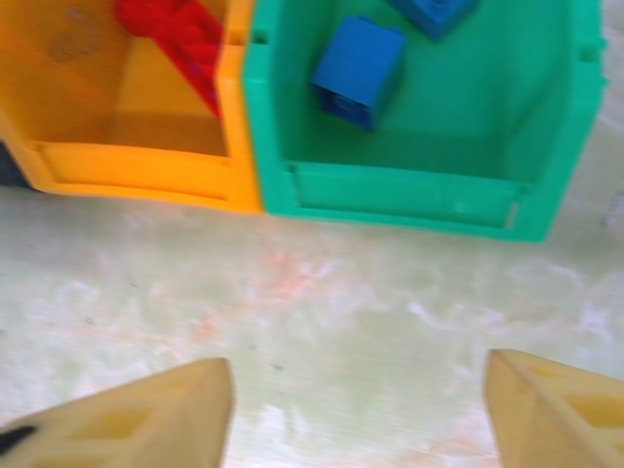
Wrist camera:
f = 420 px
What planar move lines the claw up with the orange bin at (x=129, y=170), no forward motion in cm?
To line the gripper up with the orange bin at (x=129, y=170), it should move 10.3 cm left and 0.7 cm up.

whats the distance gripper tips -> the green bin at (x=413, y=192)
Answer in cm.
The Euclidean distance from the gripper fingertips to the green bin at (x=413, y=192) is 9.4 cm.

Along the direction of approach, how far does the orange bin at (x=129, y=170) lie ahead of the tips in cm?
The axial distance from the jaws to the orange bin at (x=129, y=170) is 11.4 cm.

